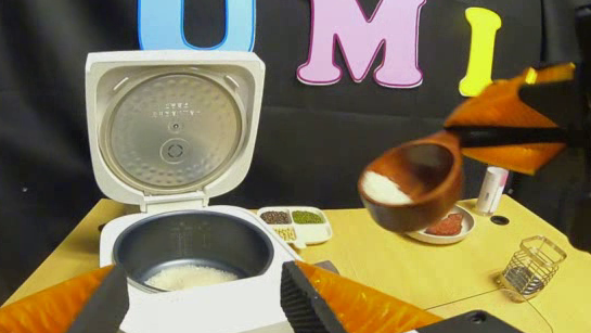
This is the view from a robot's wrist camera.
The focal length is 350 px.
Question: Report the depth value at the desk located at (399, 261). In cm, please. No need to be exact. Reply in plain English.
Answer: The depth is 64 centimetres.

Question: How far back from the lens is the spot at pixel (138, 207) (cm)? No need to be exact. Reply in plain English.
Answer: I'd estimate 47 centimetres.

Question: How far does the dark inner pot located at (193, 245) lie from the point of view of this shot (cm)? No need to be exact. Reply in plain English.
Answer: Roughly 51 centimetres from the viewpoint.

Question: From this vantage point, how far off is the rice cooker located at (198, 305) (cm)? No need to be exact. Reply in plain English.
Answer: It's about 30 centimetres away.

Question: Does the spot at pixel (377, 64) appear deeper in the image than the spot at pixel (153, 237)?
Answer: yes

